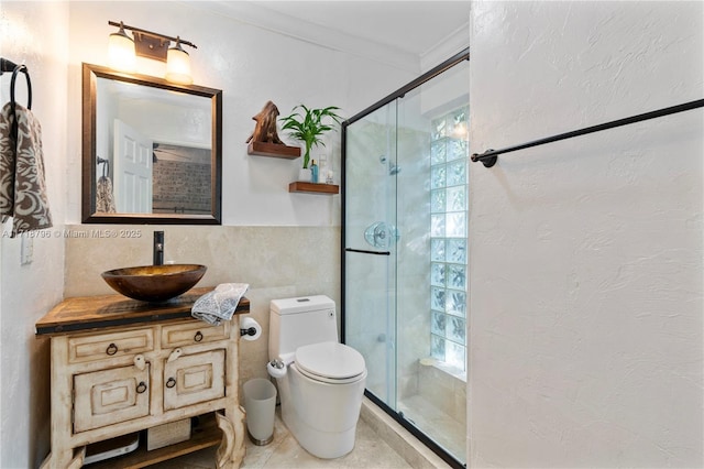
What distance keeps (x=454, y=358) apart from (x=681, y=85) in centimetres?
182

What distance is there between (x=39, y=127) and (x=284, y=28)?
1608mm

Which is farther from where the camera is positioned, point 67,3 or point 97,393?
point 67,3

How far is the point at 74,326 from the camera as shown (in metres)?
1.23

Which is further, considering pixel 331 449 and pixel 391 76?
pixel 391 76

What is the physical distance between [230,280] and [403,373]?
1208 millimetres

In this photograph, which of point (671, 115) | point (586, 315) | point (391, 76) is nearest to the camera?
point (671, 115)

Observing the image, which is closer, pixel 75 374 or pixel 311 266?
pixel 75 374

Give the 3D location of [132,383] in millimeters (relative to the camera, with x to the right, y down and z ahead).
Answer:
(-891, 605, 1353)

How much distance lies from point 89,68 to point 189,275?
1193mm

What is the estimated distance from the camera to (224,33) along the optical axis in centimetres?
200

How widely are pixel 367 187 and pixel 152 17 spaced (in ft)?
5.07

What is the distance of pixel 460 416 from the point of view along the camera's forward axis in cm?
188

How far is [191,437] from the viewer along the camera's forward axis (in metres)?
1.61

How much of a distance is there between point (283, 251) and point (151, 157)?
906mm

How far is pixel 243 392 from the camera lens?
194cm

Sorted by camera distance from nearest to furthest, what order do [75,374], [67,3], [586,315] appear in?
[586,315]
[75,374]
[67,3]

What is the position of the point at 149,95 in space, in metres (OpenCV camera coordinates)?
(-1.10, -0.76, 1.81)

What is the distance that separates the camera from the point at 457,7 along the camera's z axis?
2.08 m

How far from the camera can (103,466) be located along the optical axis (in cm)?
142

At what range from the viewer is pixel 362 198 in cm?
224

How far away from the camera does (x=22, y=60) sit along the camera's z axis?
3.59 ft

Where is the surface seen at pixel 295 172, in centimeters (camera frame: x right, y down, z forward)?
(-38, -41, 221)
